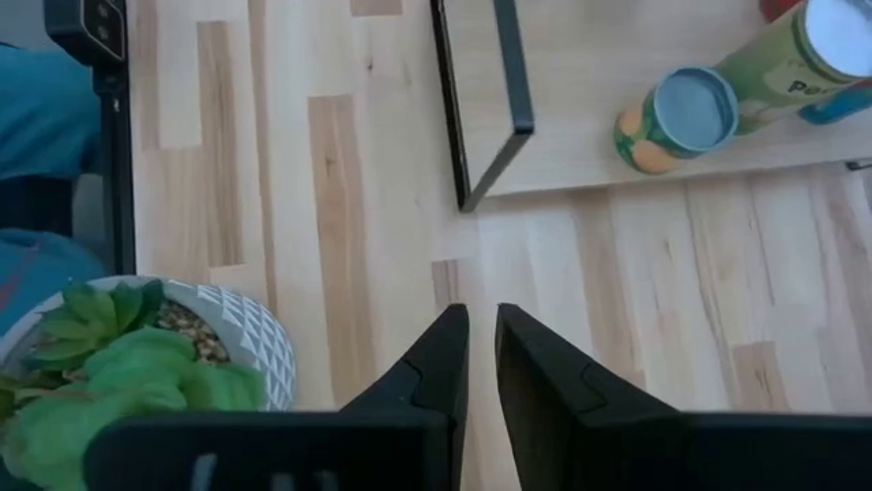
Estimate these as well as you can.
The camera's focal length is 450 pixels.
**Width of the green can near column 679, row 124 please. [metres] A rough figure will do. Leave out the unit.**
0.06

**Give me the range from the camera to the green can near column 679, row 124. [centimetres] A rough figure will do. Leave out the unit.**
31

